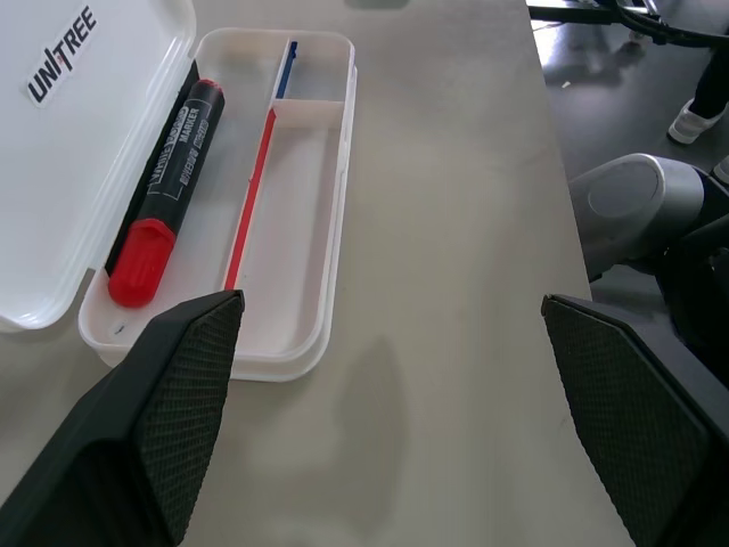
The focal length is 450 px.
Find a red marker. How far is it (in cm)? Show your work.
Location: (165, 194)
Endpoints: (147, 185), (188, 201)
Size in the image = sqrt((188 - 147)^2 + (201 - 185)^2) = 44 px
Real size ≈ 1.7 cm
Distance from the camera = focal length * real size / size in the image = 450 * 1.7 / 44 = 17.4 cm
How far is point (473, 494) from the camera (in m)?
0.144
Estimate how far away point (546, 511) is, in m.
0.142
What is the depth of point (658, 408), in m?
0.065
